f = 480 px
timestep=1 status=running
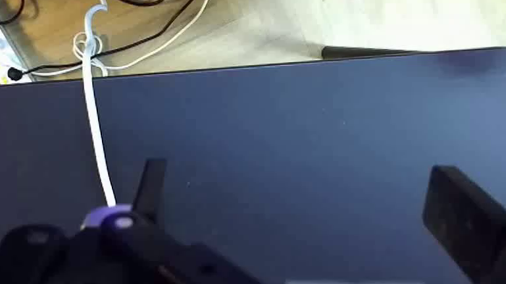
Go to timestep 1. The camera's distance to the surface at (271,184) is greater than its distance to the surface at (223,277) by 52 centimetres.
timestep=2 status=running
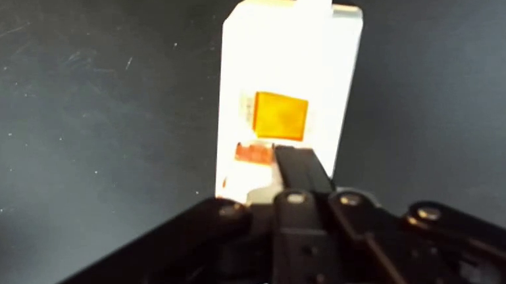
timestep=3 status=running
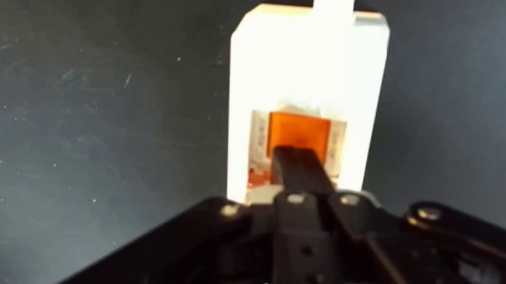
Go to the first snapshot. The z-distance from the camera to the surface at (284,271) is 64 centimetres.
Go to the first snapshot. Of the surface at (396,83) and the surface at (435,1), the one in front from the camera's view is the surface at (396,83).
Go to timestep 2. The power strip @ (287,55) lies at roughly 19 centimetres from the camera.
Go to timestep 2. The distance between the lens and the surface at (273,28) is 19 centimetres.
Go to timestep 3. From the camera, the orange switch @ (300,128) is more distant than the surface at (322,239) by 7 centimetres.
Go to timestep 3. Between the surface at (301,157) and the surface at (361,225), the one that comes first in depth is the surface at (361,225).
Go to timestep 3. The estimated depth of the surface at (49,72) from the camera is 23 centimetres.
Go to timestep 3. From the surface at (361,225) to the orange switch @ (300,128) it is 6 centimetres.
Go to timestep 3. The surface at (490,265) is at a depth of 11 centimetres.
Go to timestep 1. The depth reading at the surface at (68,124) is 56 centimetres.
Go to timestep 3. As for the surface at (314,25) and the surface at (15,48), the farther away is the surface at (15,48).
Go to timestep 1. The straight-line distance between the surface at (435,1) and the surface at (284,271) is 100 centimetres.
